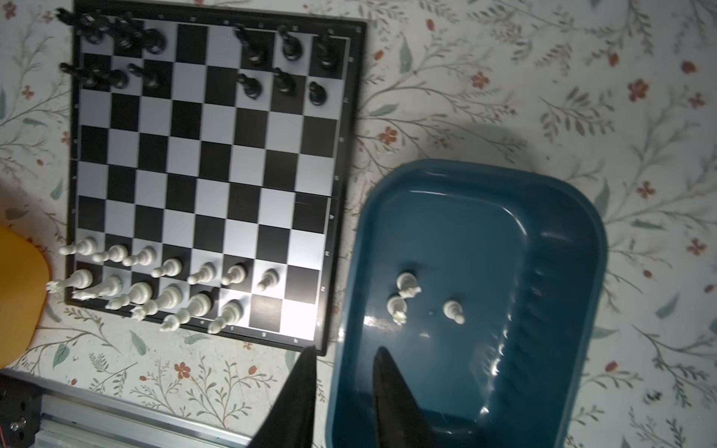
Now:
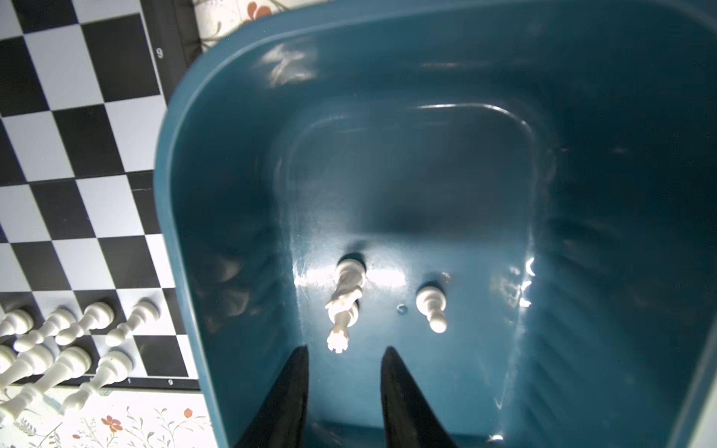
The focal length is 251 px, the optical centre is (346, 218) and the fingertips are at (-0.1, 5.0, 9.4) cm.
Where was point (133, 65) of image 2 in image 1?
[323, 140]
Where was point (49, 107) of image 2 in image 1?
[265, 147]
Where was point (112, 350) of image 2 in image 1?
[231, 301]
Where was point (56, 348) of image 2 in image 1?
[187, 292]
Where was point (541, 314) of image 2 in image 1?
[515, 332]
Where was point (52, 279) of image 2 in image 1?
[212, 243]
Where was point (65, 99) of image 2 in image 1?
[276, 145]
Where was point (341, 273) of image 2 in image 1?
[404, 279]
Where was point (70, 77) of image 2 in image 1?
[285, 136]
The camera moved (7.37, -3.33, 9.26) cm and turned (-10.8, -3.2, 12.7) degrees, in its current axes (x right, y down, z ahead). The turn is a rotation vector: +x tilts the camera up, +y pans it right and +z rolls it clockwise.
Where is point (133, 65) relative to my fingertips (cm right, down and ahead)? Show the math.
Same point in image 1: (323, 140)
Lens distortion: small
With the camera's turn undone = (323, 140) rotated by (10.8, 3.2, -12.7) degrees = (312, 91)
Parallax in x = 312 - 133 = 179 px
Pixels from centre = 312 - 346 = -34 px
Depth = (focal length * move right - pixels from centre * move ahead) / parallax = (251 * 7.37 - (-34) * 9.26) / 179 = (1849.87 - (-314.84)) / 179 = 2164.71 / 179 = 12.1 cm
Right of the camera ≈ -10.3 cm
Down from the camera ≈ -6.9 cm
From the fingertips = (right, down, depth) - fingertips = (-10.3, -6.9, 12.1) - (-0.1, 5.0, 9.4) = (-10.2, -11.9, 2.7) cm
Between the fingers? no
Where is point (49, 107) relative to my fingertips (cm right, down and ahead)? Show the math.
Same point in image 1: (265, 147)
Lens distortion: small
With the camera's turn undone = (265, 147) rotated by (10.8, 3.2, -12.7) degrees = (256, 114)
Parallax in x = 256 - 49 = 207 px
Pixels from centre = 256 - 346 = -90 px
Depth = (focal length * move right - pixels from centre * move ahead) / parallax = (251 * 7.37 - (-90) * 9.26) / 207 = (1849.87 - (-833.4)) / 207 = 2683.27 / 207 = 13.0 cm
Right of the camera ≈ -15.4 cm
Down from the camera ≈ -5.4 cm
From the fingertips = (right, down, depth) - fingertips = (-15.4, -5.4, 13.0) - (-0.1, 5.0, 9.4) = (-15.3, -10.4, 3.6) cm
Between the fingers? no
